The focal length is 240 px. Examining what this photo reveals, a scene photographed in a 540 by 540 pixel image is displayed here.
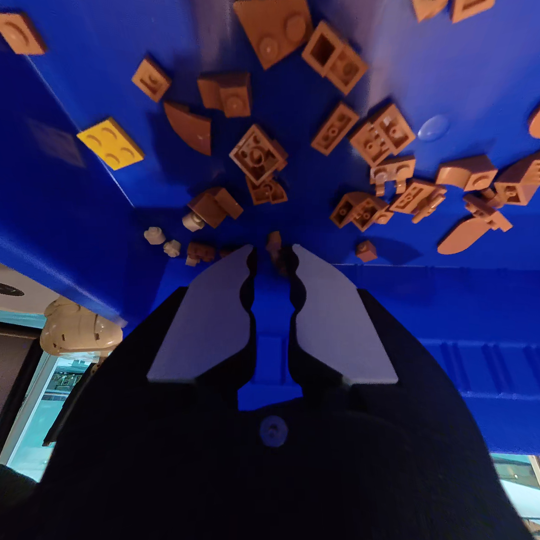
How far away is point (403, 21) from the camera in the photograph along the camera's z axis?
0.197ft

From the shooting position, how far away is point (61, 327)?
0.147 meters

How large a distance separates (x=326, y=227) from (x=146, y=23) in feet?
0.336

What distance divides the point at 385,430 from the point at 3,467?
361 millimetres

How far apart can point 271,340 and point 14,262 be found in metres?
0.114

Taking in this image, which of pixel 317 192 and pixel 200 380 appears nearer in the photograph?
pixel 200 380

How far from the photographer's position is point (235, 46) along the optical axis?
0.067 meters

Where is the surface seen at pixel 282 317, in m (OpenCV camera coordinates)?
(0.008, 0.029, 0.148)

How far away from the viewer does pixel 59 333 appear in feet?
0.484

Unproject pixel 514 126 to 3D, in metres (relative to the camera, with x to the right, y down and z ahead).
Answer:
(0.084, -0.049, 0.080)

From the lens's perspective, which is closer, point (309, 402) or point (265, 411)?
point (265, 411)

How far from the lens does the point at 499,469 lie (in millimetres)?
4604

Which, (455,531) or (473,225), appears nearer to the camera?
(455,531)

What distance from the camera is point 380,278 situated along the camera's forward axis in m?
0.157

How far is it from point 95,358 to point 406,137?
0.223 metres

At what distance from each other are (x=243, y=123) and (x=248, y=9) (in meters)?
0.030

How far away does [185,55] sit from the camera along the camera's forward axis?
69mm

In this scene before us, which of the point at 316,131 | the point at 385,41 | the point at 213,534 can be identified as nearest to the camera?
the point at 213,534

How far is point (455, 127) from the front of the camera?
0.082 metres

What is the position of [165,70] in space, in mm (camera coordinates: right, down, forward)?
(-32, -61, 72)

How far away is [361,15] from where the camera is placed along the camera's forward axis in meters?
0.060

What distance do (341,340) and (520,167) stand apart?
3.80 inches

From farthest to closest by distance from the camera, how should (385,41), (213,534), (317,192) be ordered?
(317,192) → (385,41) → (213,534)
